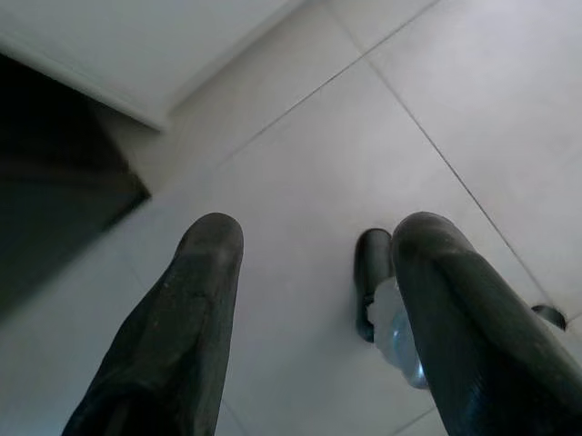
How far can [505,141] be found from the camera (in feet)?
2.010

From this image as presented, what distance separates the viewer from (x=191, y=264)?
74 mm

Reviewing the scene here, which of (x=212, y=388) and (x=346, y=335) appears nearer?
(x=212, y=388)

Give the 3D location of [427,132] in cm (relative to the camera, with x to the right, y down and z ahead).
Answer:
(22.7, -14.4, 62.7)

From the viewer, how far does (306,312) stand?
0.643 meters

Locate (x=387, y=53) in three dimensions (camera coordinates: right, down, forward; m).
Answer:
(0.161, -0.283, 0.636)

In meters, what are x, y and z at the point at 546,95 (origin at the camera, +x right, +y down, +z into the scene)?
(0.414, -0.200, 0.606)

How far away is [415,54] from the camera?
630 millimetres

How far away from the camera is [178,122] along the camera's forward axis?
2.210 ft

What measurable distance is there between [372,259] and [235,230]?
50.9cm

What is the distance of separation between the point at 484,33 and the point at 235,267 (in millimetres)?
701

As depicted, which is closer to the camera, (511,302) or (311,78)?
(511,302)

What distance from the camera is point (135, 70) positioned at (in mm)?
466

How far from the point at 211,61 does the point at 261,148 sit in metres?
0.165

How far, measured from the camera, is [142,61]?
46.2cm

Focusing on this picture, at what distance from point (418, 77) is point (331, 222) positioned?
289 mm

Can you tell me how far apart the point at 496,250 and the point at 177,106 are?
58.3 centimetres

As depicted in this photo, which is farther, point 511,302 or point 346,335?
point 346,335

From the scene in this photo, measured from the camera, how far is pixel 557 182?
0.604 metres

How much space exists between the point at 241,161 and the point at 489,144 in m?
0.423

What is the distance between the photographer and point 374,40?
640 mm
